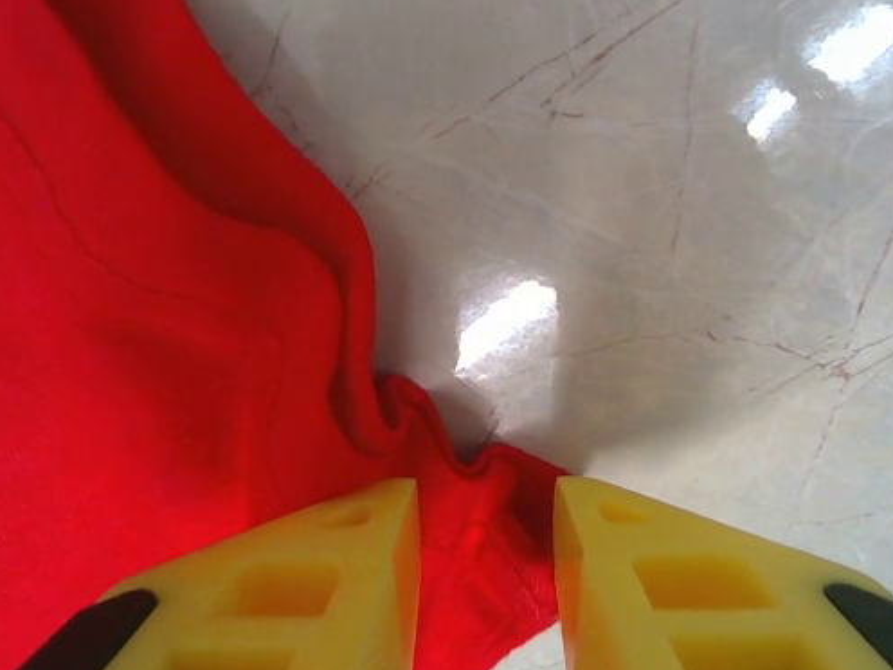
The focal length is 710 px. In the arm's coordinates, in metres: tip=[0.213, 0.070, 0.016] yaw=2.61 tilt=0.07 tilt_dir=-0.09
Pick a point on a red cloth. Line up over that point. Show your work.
Red cloth: at (141, 281)
Spot straight below the gripper: (486, 493)
Error right in the image: about -0.040 m
Error up in the image: about 0.033 m
Image right, in the arm's axes = (cos(yaw), sin(yaw)) = (cos(2.61), sin(2.61)) = (-0.862, 0.507)
Image up, in the arm's axes = (-sin(yaw), cos(yaw)) = (-0.507, -0.862)
Move = error right * image right + error up * image up = -0.040 * (-0.862, 0.507) + 0.033 * (-0.507, -0.862) = (0.018, -0.049) m
New position = tip + move = (0.213, 0.070) + (0.018, -0.049) = (0.231, 0.021) m
Length of the move = sqrt(0.018^2 + (-0.049)^2) = 0.052 m
Lined up before moving (within 0.02 m)? 0.052 >= 0.02, so no
